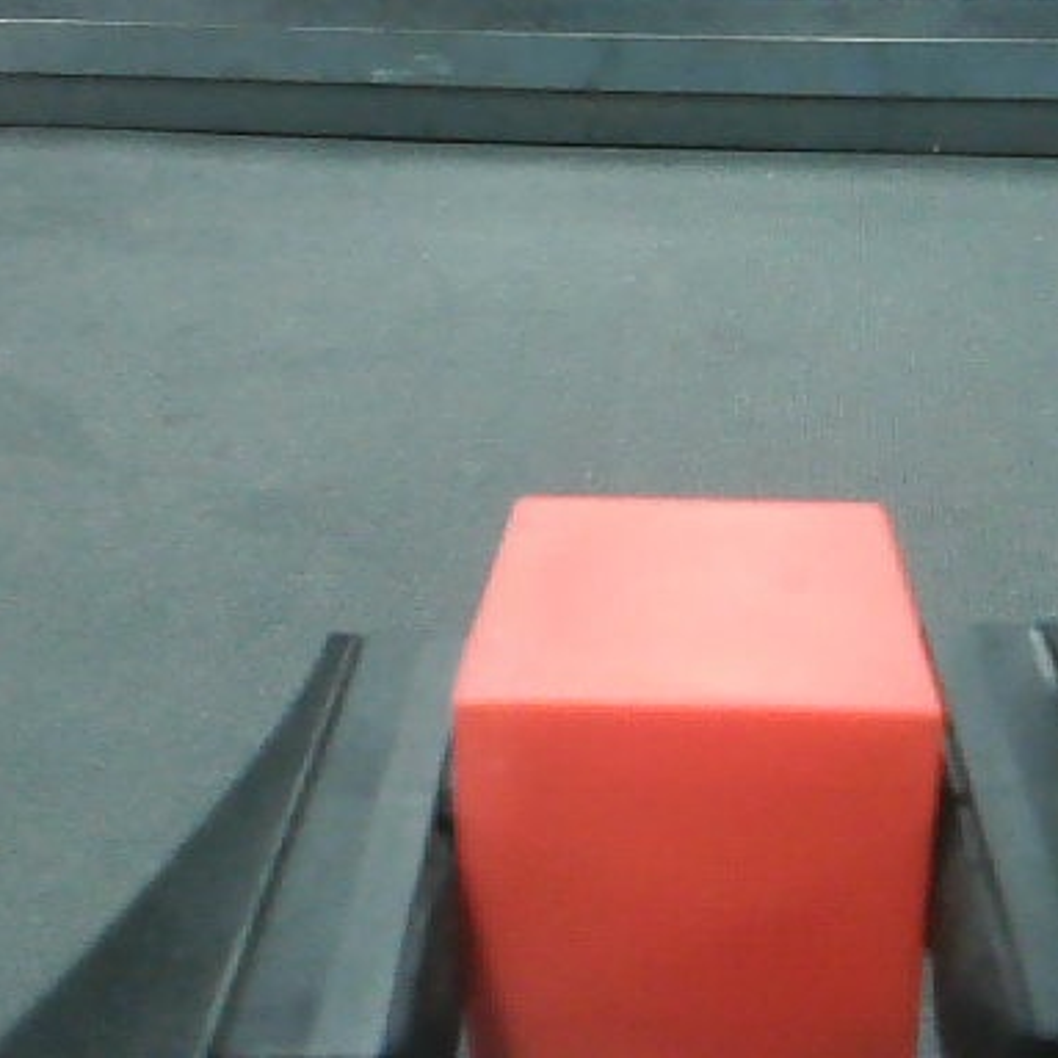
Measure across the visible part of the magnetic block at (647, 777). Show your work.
True size ≈ 3.3 cm
Endpoints: (451, 777), (943, 777)
Apparent size = 943 − 451 = 492 px
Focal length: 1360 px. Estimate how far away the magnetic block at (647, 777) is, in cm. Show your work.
Distance from the camera = focal length × true size / apparent size = 1360 × 3.3 / 492 = 9.1 cm
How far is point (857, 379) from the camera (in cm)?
63.8
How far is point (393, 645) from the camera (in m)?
0.10
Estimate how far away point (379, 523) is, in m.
0.54
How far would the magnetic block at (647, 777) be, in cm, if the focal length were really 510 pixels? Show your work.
Distance from the camera = focal length × true size / apparent size = 510 × 3.3 / 492 = 3.4 cm
